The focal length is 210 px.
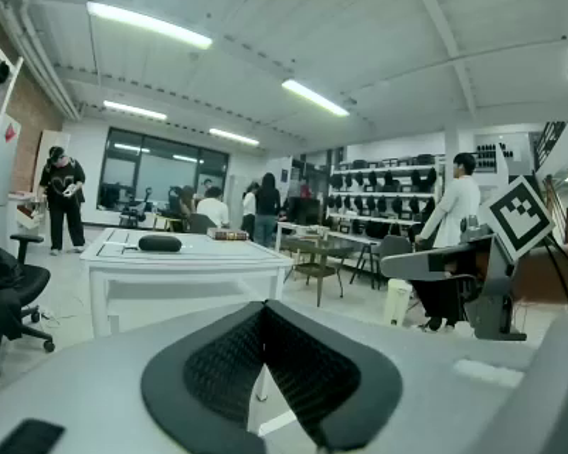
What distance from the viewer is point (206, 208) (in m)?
2.986

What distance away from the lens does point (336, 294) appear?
275.8cm

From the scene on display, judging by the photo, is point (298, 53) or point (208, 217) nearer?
point (298, 53)

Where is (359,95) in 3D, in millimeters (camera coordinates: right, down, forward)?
(1225, -2027, 2891)

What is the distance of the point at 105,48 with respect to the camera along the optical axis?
5.739 feet

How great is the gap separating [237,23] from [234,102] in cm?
202.2

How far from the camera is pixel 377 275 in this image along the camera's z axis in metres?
3.340

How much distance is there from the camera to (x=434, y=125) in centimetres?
311.8

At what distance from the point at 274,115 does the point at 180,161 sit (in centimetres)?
258.0

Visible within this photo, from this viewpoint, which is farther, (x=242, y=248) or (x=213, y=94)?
(x=213, y=94)

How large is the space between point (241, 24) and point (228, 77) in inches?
44.77

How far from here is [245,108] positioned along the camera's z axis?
3.784m

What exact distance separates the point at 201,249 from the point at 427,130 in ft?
13.578

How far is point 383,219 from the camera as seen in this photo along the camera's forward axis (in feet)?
11.048

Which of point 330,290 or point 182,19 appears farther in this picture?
point 330,290

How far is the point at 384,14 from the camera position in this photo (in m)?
1.330

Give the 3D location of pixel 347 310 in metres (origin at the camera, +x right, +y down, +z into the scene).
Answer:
(0.709, 0.940, 2.337)

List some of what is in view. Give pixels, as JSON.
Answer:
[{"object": "glasses case", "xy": [160, 242]}]
